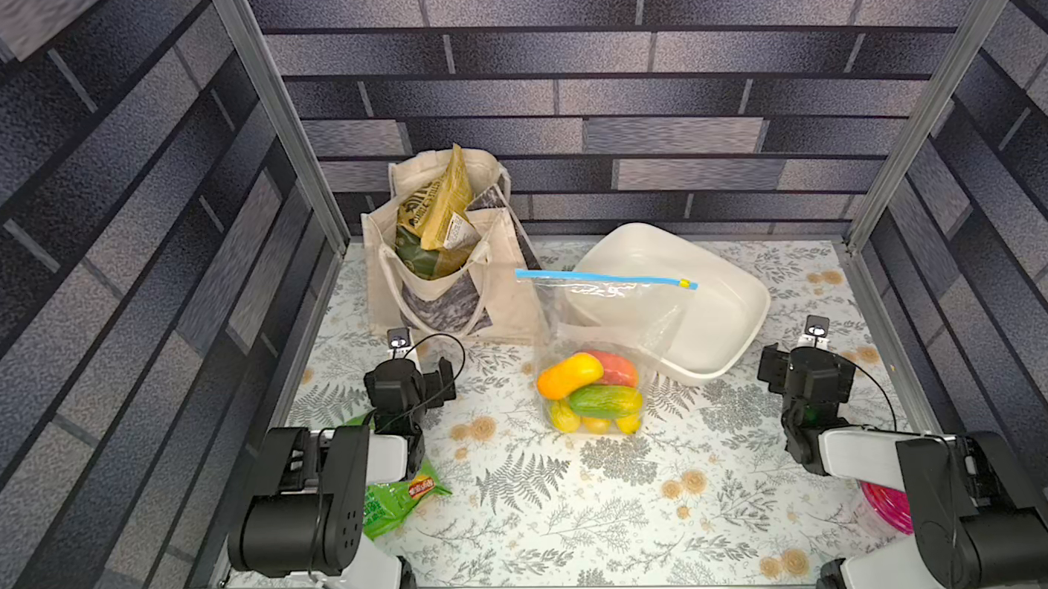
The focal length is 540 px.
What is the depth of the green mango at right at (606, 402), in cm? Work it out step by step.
Endpoints: (570, 402), (643, 402)
Actual size ≈ 11.9 cm
Apparent size = 643 − 570 = 73 px
Distance from the camera = focal length × actual size / apparent size = 540 × 11.9 / 73 = 88.0 cm
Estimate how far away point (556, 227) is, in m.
1.256
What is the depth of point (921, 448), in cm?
49.7
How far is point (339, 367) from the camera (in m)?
1.023
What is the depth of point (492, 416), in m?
0.965
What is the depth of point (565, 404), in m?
0.902
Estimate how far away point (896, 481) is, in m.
0.549
